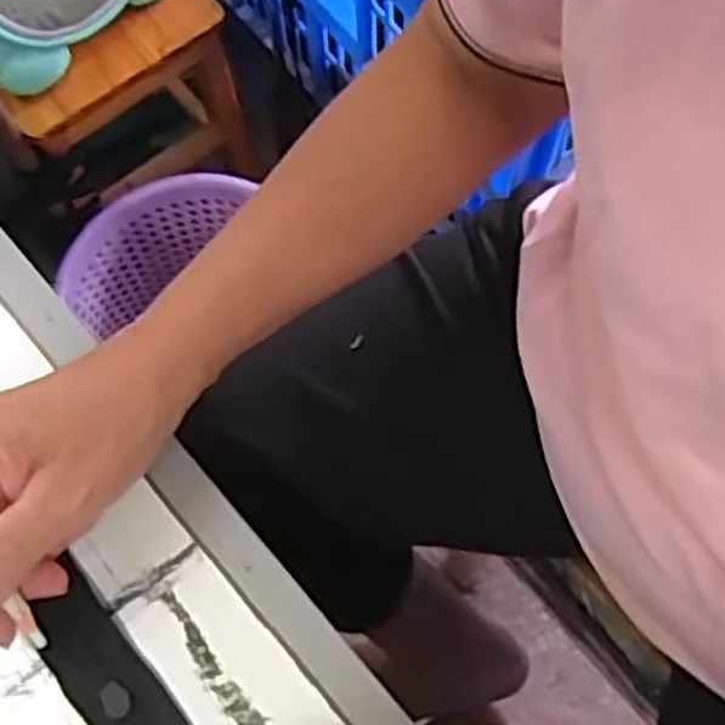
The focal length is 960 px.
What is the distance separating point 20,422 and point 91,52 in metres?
0.62

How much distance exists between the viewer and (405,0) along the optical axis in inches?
30.44

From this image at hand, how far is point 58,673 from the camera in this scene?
372 millimetres

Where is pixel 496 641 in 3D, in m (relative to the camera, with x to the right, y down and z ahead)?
(0.108, 0.228, 0.810)

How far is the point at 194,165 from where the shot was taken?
1047mm

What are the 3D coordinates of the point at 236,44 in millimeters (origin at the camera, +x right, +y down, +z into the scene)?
(-154, -386, 1145)

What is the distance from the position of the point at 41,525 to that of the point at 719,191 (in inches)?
9.68

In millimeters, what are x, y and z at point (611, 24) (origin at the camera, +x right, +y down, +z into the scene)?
(67, -91, 260)

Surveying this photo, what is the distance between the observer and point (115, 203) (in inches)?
38.95

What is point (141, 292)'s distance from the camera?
1050 mm

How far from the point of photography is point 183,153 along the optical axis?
1.03 metres

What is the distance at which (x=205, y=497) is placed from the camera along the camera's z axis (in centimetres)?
40.8

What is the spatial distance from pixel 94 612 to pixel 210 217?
70.6 centimetres

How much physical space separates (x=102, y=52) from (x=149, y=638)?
2.134ft

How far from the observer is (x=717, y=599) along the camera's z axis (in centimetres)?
36.0

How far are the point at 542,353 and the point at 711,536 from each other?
0.468 ft

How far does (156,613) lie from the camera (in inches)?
15.22

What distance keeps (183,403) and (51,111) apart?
0.57 m
